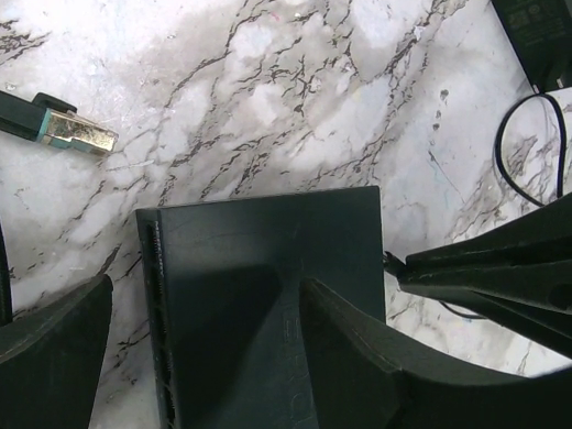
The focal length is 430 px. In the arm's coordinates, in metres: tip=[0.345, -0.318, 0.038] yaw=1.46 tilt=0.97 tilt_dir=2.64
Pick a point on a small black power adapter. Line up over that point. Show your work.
Small black power adapter: at (534, 1)
Spot straight below the gripper: (204, 287)
Offset right in the image: about 0.207 m
Offset up in the image: about 0.151 m
Image right, in the arm's axes = (cos(yaw), sin(yaw)) = (cos(1.46), sin(1.46)) = (0.111, 0.994)
Image up, in the arm's axes = (-sin(yaw), cos(yaw)) = (-0.994, 0.111)
Move = offset right * image right + offset up * image up = 0.207 * (0.111, 0.994) + 0.151 * (-0.994, 0.111) = (-0.127, 0.223) m
Goal = tip + move = (0.345, -0.318) + (-0.127, 0.223) = (0.218, -0.095) m
Length of the move = sqrt((-0.127)^2 + 0.223^2) = 0.257 m
Lined up already (within 0.02 m)? 0.257 >= 0.02, so no
